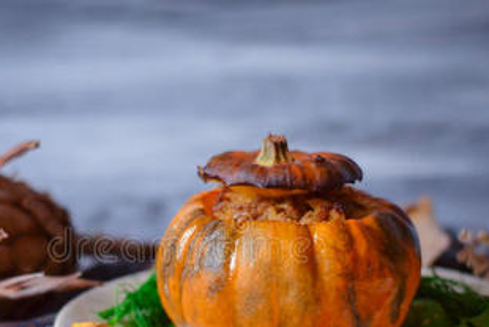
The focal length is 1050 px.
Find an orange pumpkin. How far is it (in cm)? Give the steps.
Position in the image: (289, 259)
Endpoints: (160, 247), (418, 272)
Size in pixels = sqrt((418 - 160)^2 + (272 - 247)^2) = 259 px
True size ≈ 12.9 cm
Depth = focal length * true size / size in pixels = 1050 * 12.9 / 259 = 52.3 cm
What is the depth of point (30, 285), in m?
0.640
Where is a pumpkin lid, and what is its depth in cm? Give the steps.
Position in the image: (281, 168)
Endpoints: (199, 166), (360, 171)
Size in pixels = sqrt((360 - 199)^2 + (171 - 166)^2) = 161 px
True size ≈ 8.0 cm
Depth = focal length * true size / size in pixels = 1050 * 8.0 / 161 = 52.2 cm
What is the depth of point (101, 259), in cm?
76.5
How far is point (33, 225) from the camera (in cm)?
68.1
